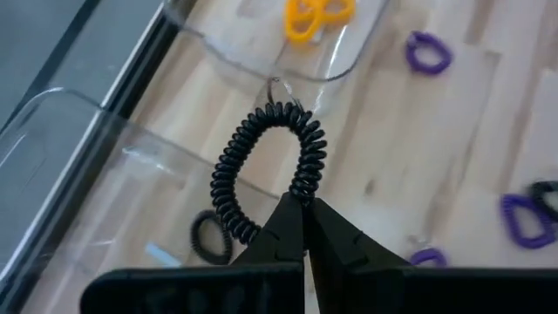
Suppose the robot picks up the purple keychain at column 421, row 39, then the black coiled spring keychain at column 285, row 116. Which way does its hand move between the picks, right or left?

left

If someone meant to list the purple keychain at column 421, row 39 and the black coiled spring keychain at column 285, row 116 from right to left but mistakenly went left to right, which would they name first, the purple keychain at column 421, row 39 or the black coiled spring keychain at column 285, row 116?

the black coiled spring keychain

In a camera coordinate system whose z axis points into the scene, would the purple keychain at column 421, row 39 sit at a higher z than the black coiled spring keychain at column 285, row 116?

yes

